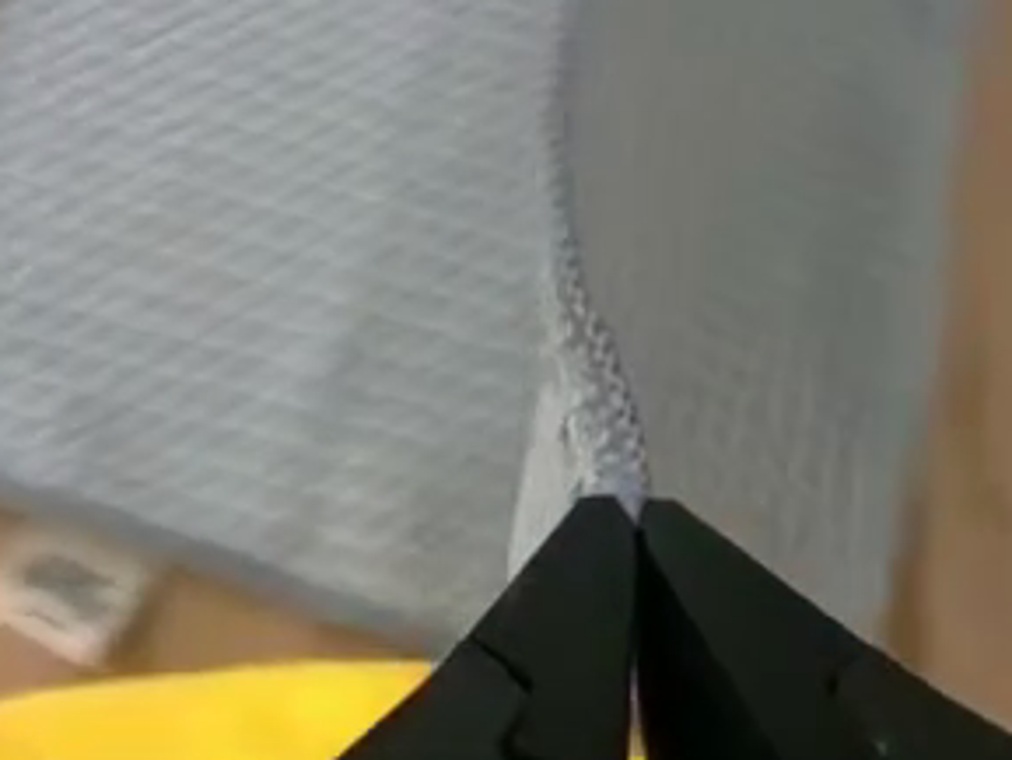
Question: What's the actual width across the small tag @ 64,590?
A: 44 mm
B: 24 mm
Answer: B

